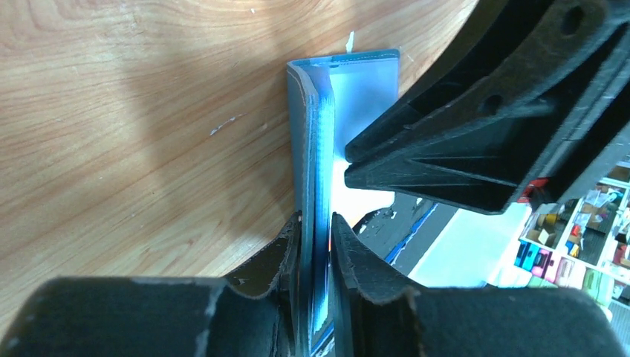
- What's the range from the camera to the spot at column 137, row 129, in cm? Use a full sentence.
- Seen from the camera, the spot at column 137, row 129 lies at a depth of 10.9 centimeters.
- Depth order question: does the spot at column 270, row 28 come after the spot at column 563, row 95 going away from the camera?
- Yep
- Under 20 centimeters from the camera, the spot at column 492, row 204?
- Yep
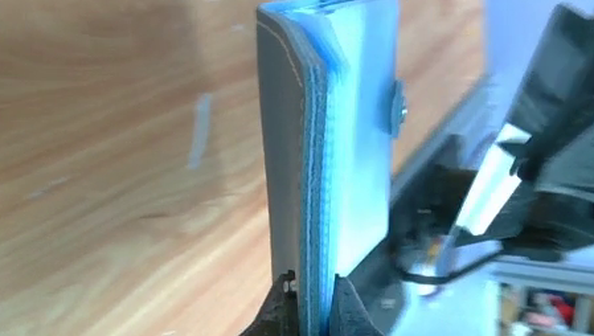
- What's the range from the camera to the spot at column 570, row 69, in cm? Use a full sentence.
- Seen from the camera, the spot at column 570, row 69 lies at a depth of 20.9 centimeters.
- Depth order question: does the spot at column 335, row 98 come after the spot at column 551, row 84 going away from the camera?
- Nope
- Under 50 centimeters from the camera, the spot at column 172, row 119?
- Yep
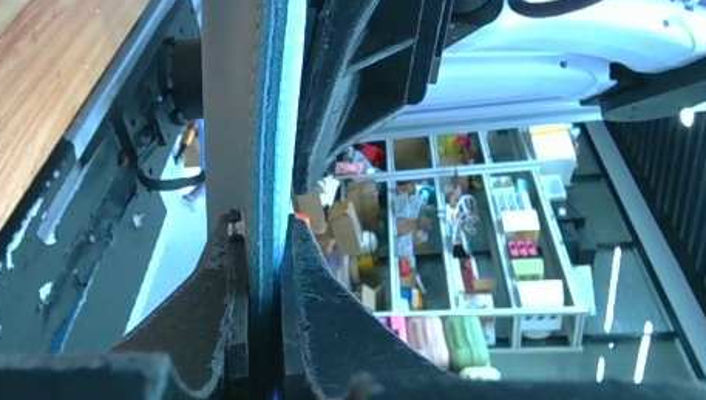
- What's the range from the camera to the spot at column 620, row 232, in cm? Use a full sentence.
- Seen from the camera, the spot at column 620, row 232 lies at a depth of 493.5 centimeters.
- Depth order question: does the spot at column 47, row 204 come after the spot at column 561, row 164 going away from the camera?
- Nope
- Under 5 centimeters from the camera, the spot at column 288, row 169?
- Nope
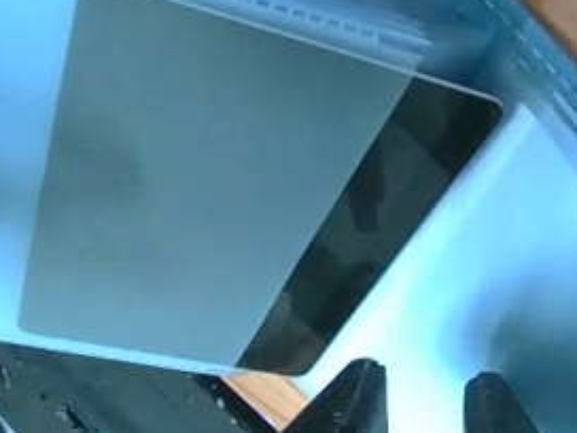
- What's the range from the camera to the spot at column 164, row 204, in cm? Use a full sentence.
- Seen from the camera, the spot at column 164, row 204 lies at a depth of 13.0 centimeters.
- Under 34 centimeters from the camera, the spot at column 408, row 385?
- Yep
